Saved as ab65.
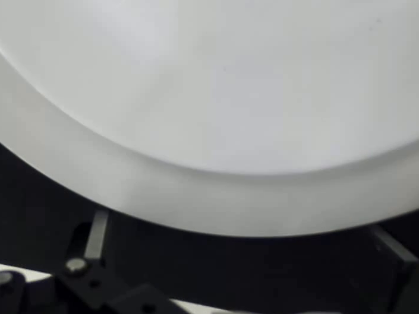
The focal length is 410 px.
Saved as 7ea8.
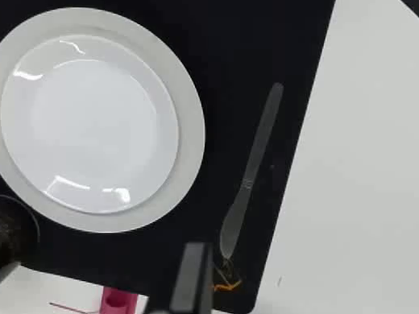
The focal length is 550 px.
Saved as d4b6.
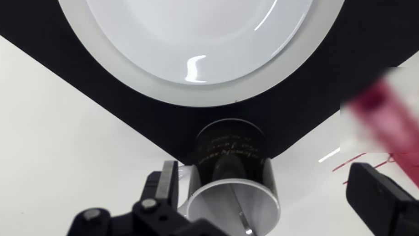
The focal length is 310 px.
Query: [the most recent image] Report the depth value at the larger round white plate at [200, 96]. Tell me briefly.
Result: The larger round white plate at [200, 96] sits about 31.7 cm away.
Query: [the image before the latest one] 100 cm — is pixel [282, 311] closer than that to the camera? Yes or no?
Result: Yes.
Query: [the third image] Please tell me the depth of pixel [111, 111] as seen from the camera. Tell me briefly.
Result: Looks like 35.3 cm.
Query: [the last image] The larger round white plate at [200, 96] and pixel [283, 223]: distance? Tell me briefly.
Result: Around 24.3 cm.
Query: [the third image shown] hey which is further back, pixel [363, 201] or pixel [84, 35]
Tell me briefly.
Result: I think pixel [84, 35].
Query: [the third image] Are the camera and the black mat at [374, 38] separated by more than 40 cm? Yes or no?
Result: No.
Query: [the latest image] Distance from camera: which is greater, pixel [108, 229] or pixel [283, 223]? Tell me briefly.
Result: Pixel [283, 223] is farther.
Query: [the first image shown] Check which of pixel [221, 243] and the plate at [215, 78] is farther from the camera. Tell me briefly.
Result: Pixel [221, 243], it's more distant.
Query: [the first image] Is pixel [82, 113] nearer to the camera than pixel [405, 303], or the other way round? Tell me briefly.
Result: Pixel [405, 303] is closer.
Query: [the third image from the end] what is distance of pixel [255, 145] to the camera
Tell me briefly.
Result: Somewhere near 14.6 cm.
